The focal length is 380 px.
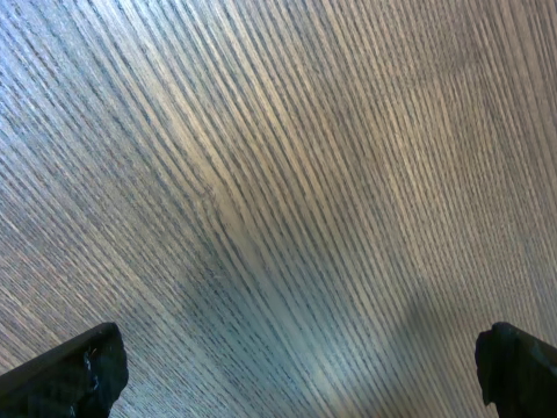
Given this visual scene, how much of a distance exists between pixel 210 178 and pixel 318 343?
0.070 m

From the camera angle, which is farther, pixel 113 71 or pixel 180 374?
pixel 180 374

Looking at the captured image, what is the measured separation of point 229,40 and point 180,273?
69 mm

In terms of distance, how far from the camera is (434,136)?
0.118 metres

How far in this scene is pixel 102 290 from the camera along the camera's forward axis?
0.117 meters

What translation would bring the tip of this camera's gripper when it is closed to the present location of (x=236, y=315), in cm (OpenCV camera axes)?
(-2.1, 0.1, 3.1)

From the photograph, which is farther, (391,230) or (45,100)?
(391,230)

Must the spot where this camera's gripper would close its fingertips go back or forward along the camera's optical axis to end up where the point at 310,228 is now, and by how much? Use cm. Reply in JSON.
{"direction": "forward", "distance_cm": 2.6}

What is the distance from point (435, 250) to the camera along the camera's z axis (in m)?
0.131

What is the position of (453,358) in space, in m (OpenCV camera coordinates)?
(0.071, 0.061, 0.148)

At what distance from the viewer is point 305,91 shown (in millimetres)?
107

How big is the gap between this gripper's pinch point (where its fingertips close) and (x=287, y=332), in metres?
0.038

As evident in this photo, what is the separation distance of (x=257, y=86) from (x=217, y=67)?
11 mm

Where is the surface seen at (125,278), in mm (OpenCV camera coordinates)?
(-45, 21, 116)

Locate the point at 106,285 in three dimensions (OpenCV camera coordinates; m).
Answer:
(-0.051, 0.023, 0.116)

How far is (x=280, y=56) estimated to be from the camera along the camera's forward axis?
0.104 metres

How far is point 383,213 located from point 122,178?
80 millimetres

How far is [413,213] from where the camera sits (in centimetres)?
12.5

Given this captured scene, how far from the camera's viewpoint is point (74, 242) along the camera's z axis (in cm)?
11.1

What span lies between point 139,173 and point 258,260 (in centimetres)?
4.4

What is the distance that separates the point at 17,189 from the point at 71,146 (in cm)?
1.8

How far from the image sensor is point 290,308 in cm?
12.8

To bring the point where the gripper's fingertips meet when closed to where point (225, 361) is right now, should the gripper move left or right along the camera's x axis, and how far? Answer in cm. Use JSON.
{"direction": "left", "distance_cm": 2.5}

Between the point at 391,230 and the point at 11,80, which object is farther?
the point at 391,230

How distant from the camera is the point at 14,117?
0.099 meters
